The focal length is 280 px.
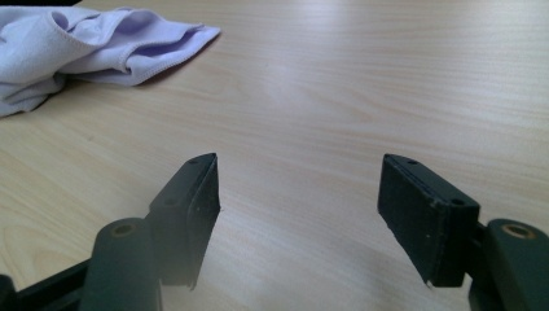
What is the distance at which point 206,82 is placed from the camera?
0.253 m

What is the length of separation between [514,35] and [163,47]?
0.311 meters

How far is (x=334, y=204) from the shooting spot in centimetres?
14.8

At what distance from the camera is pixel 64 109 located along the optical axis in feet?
0.918

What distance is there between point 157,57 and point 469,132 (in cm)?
27.3

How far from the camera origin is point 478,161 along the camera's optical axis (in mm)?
146

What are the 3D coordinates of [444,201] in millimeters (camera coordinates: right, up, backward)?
(40, -11, -66)

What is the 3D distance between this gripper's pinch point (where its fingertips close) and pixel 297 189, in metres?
0.049

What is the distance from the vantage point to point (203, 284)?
136 millimetres

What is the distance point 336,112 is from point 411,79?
0.060 metres

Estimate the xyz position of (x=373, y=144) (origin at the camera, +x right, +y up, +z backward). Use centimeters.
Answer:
(5.9, 0.6, -16.8)

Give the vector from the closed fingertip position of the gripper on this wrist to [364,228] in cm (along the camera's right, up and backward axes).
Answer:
(3.5, -2.9, -2.4)

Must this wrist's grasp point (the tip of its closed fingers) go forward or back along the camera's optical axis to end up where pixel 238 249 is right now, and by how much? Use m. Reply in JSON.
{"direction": "forward", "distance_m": 0.031}

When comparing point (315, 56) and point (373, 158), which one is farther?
point (315, 56)

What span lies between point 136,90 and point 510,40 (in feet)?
1.036

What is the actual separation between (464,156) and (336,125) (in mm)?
74

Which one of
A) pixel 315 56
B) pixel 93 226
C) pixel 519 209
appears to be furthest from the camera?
pixel 315 56

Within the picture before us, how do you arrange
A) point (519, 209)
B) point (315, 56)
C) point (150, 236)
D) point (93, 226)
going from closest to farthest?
1. point (150, 236)
2. point (519, 209)
3. point (93, 226)
4. point (315, 56)

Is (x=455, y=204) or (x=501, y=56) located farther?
(x=501, y=56)

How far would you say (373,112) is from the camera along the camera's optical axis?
0.186 m

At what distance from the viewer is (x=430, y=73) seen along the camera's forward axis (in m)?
0.199

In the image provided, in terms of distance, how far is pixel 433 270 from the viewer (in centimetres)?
6.9

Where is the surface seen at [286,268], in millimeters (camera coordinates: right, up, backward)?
(6, -53, -132)

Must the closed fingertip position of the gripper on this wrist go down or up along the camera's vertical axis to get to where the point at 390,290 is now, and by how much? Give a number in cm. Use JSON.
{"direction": "down", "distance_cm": 5.0}

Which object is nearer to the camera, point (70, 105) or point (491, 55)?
point (491, 55)

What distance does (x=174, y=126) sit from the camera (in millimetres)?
223

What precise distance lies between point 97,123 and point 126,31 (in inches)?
4.13
